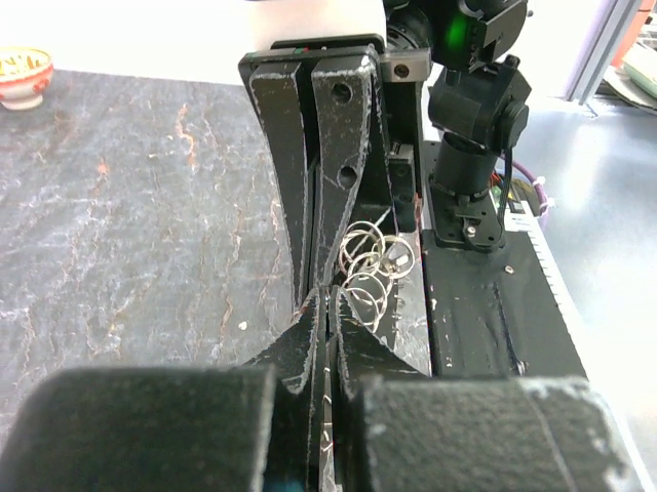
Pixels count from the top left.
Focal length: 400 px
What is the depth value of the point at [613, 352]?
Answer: I'd say 323mm.
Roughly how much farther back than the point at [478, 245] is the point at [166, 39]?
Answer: The point at [166, 39] sits 258mm further back.
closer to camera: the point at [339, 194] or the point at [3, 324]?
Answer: I'd say the point at [339, 194].
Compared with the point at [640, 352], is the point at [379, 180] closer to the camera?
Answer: Yes
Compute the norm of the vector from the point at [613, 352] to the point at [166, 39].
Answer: My estimate is 734mm.
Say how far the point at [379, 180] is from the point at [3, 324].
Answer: Close to 317mm.
